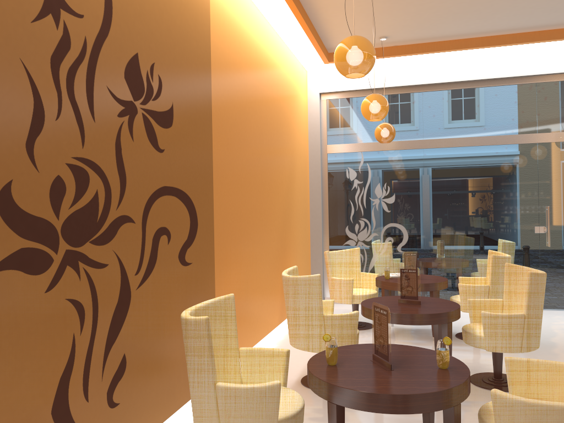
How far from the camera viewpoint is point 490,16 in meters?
6.29

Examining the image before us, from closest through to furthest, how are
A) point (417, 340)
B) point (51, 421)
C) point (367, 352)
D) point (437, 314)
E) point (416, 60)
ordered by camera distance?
point (51, 421) < point (367, 352) < point (437, 314) < point (417, 340) < point (416, 60)

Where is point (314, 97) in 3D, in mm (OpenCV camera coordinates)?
(535, -1899, 8116)

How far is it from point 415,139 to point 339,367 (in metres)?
5.78

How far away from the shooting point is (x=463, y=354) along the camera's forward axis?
16.9 ft

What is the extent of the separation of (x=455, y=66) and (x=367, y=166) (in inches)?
79.2

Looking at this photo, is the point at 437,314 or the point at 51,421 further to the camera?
the point at 437,314

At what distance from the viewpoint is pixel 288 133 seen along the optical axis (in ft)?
22.5

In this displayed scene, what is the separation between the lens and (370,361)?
9.10 ft

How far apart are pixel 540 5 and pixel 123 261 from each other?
583 cm

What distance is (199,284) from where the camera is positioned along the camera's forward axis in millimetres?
3963

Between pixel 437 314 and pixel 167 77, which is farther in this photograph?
pixel 437 314

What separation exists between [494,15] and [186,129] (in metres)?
4.63

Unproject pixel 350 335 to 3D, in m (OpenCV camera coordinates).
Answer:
(0.57, 1.04, 4.11)

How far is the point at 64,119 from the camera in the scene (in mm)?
2466

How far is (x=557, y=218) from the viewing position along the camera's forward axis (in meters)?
7.24

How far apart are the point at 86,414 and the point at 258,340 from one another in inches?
116

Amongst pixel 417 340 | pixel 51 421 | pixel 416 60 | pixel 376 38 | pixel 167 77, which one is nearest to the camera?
pixel 51 421

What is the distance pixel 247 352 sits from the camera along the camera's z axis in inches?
121

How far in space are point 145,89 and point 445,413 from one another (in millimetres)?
2602

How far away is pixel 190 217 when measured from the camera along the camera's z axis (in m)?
3.82

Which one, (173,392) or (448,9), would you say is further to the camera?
(448,9)

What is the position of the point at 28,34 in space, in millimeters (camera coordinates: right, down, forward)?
(-1165, -811, 2243)
